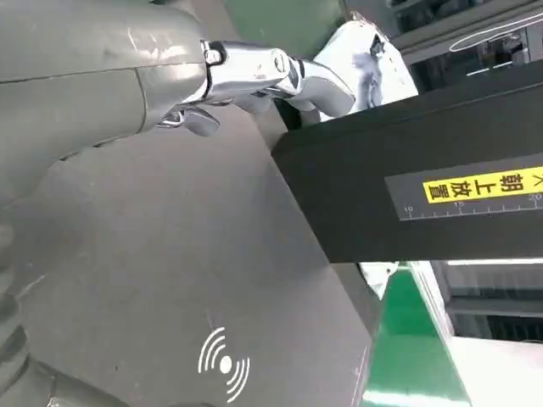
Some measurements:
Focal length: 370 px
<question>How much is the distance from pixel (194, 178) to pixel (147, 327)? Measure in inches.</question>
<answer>3.7 inches</answer>
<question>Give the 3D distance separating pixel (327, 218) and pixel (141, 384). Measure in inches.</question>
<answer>8.0 inches</answer>
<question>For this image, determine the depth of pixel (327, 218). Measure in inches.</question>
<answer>12.9 inches</answer>
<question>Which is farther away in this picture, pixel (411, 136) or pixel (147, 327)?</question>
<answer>pixel (411, 136)</answer>
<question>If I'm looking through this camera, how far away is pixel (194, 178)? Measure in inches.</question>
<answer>9.2 inches</answer>
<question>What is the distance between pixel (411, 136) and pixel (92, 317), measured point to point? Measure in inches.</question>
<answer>8.6 inches</answer>
